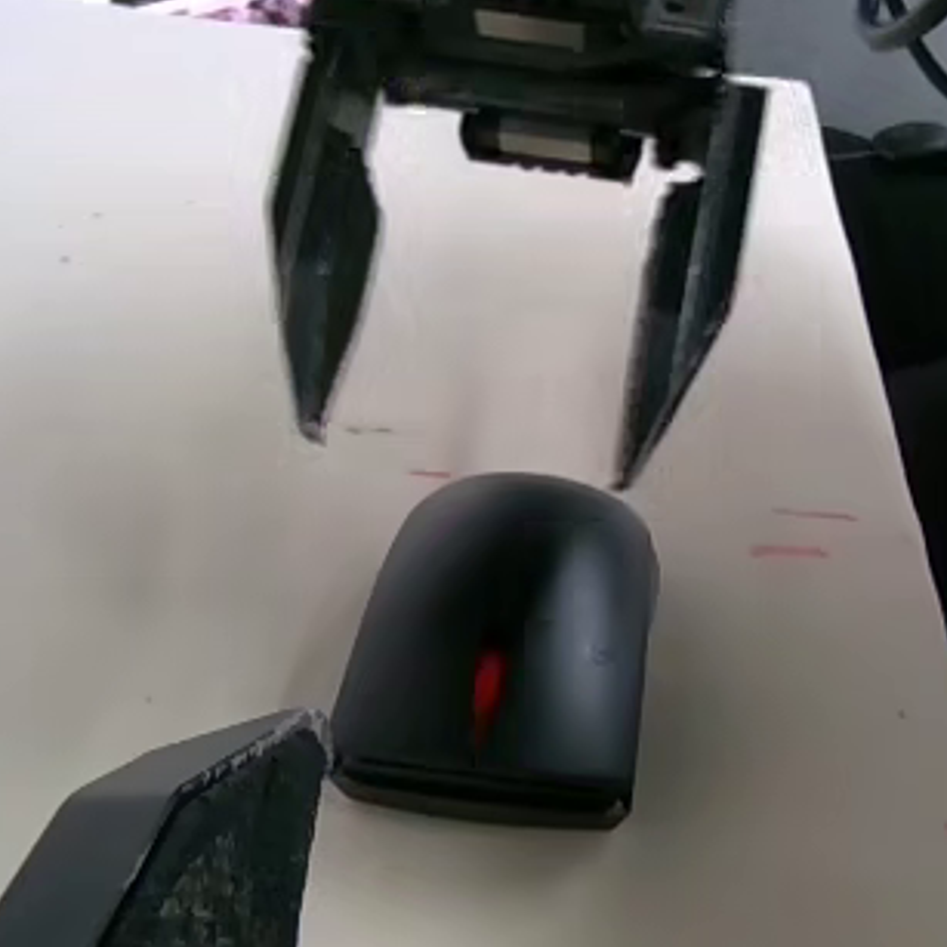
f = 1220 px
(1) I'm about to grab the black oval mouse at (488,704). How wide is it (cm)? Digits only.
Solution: 5.6
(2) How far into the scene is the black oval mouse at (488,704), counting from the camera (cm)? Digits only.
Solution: 22.6
